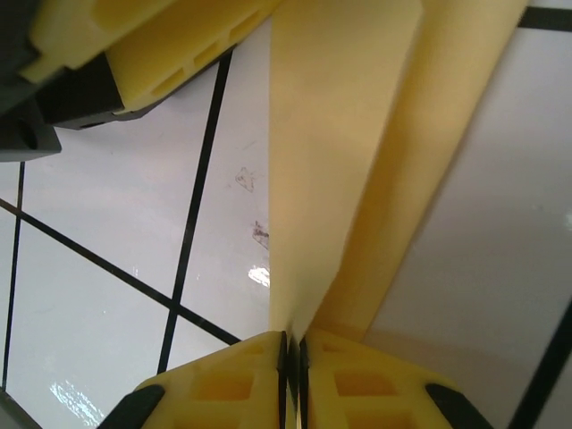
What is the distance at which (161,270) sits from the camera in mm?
123

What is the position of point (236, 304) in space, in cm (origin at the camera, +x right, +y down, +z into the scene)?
(-1.5, 2.7, 11.0)

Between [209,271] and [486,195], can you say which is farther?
[209,271]

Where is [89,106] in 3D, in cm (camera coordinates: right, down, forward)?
(-4.2, -2.4, 7.5)

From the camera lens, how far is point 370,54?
0.262 ft

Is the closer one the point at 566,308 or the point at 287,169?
the point at 566,308

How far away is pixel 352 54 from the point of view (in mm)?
82

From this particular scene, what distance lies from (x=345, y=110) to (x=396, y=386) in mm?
61

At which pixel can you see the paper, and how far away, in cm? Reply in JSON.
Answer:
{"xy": [340, 134], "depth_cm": 8.7}

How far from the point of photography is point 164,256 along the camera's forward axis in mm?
122

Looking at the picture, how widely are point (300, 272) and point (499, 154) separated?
5.4cm

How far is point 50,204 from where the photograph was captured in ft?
0.492

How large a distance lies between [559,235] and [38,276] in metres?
0.192

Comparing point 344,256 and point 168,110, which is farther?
point 168,110

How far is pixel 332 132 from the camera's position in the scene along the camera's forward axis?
88 mm

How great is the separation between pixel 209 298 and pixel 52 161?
0.309 feet

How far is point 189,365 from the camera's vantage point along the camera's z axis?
0.071 meters

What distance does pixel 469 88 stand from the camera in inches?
2.88
